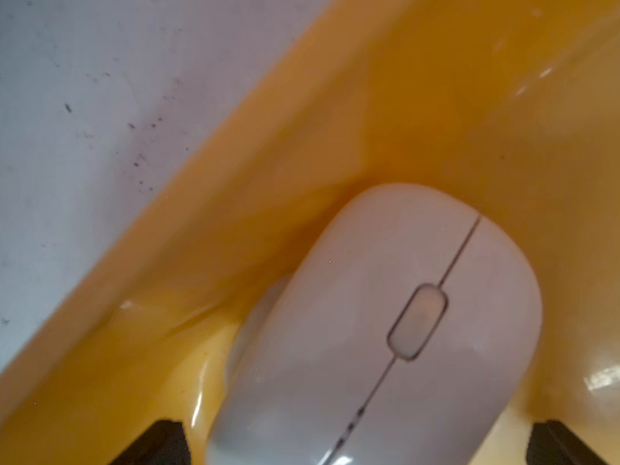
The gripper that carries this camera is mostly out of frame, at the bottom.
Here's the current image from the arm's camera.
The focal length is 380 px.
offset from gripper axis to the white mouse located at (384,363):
0.4 centimeters right, 2.6 centimeters up
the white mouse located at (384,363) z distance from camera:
8.3 centimeters
